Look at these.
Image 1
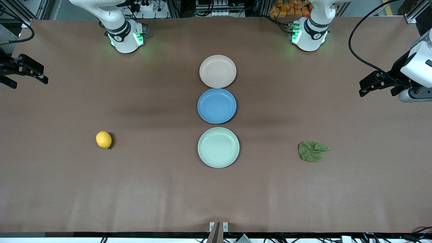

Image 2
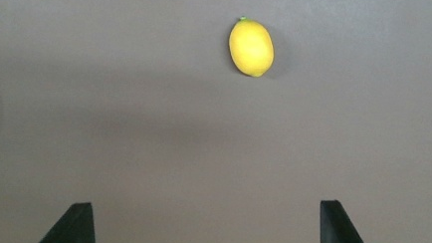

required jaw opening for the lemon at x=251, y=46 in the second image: 6.6 cm.
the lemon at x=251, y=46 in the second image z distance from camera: 56.9 cm.
